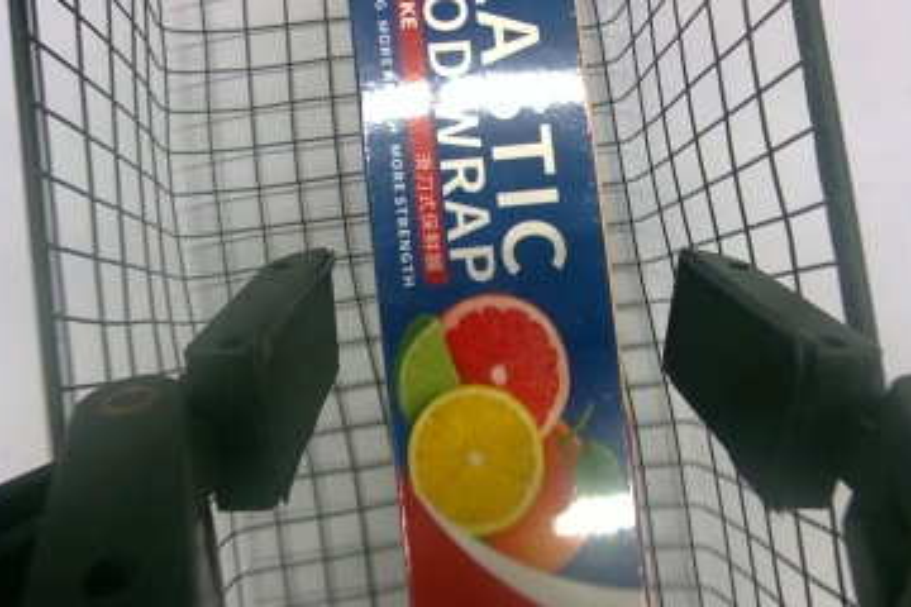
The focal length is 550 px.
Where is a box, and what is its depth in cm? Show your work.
Position in the image: (512, 441)
Edge pixels: (380, 313), (609, 291)
Span in pixels = √((609 - 380)² + (313 - 291)²) = 230 px
True span ≈ 5.0 cm
Distance from the camera = focal length · true span / span in pixels = 550 · 5.0 / 230 = 12.0 cm
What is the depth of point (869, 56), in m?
0.186
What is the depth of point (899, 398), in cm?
6.8
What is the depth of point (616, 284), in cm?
17.7
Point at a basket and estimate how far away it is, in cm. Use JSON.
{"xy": [188, 97], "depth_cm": 17.5}
